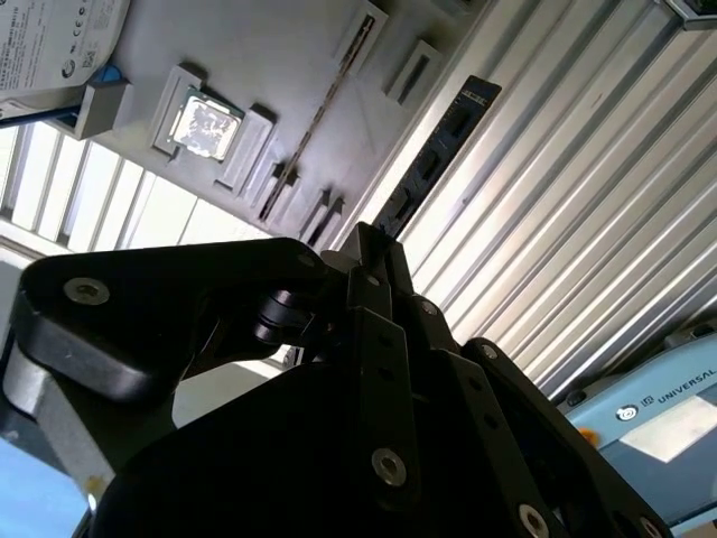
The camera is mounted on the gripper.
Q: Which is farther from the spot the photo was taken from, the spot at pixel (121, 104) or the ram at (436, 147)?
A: The spot at pixel (121, 104).
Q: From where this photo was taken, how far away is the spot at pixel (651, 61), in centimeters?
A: 27 centimeters.
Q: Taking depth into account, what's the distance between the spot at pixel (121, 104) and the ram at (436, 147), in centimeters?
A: 22 centimeters.
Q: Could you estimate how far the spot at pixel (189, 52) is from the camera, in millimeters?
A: 259 millimeters.
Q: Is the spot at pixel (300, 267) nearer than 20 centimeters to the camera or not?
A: Yes.
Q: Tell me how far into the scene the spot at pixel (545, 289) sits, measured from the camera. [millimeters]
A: 346 millimeters.
